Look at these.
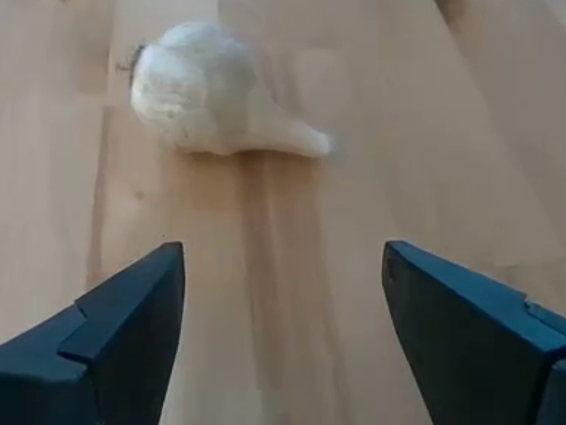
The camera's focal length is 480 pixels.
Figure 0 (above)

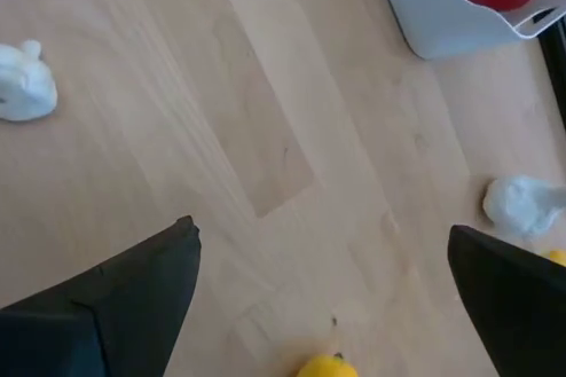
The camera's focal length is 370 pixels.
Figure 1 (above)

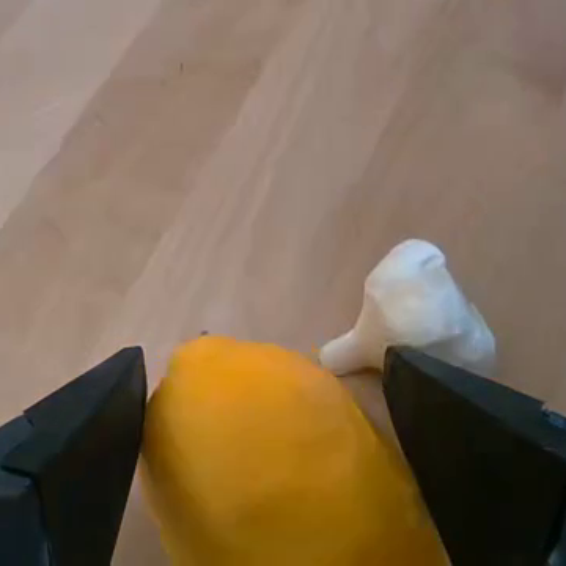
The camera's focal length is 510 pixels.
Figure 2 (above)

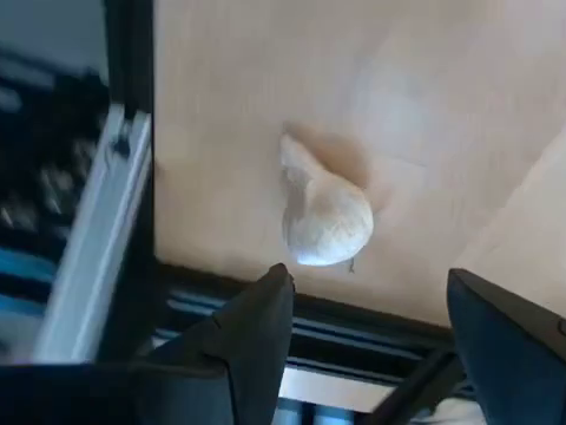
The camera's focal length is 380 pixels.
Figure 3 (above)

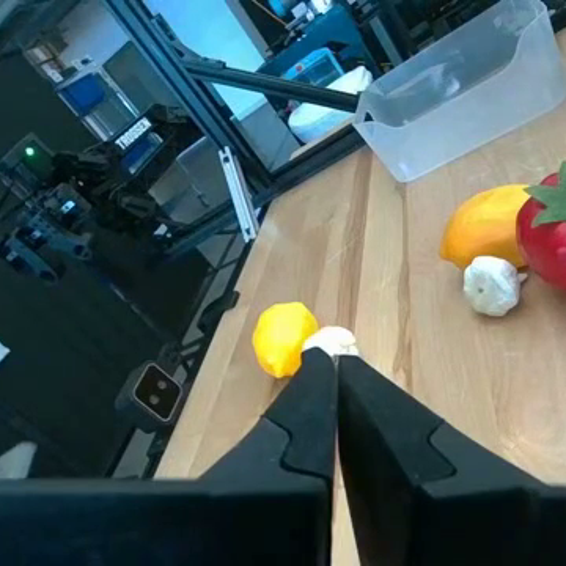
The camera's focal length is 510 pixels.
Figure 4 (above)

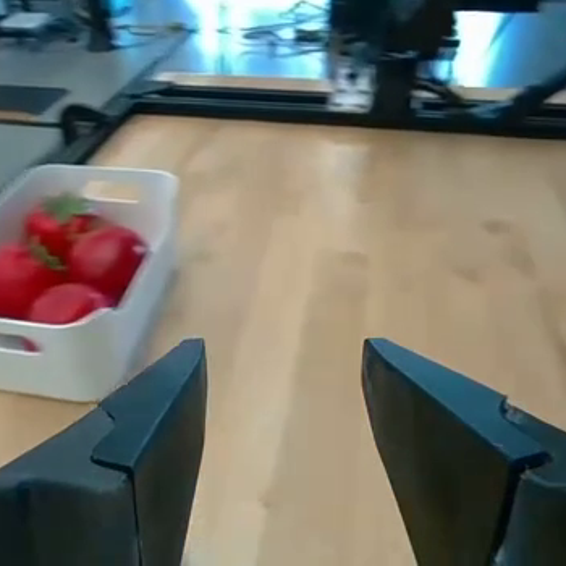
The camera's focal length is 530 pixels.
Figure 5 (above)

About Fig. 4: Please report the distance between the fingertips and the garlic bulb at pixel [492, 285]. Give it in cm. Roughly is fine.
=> Approximately 22 cm.
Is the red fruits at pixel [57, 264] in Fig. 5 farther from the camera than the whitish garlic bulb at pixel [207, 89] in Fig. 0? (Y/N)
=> Y.
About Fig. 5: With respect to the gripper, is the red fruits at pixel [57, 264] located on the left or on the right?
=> Left.
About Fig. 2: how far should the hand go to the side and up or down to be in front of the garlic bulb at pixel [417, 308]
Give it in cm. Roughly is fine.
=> Right: 3 cm; up: 1 cm.
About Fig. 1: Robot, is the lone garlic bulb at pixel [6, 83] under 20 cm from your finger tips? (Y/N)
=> Y.
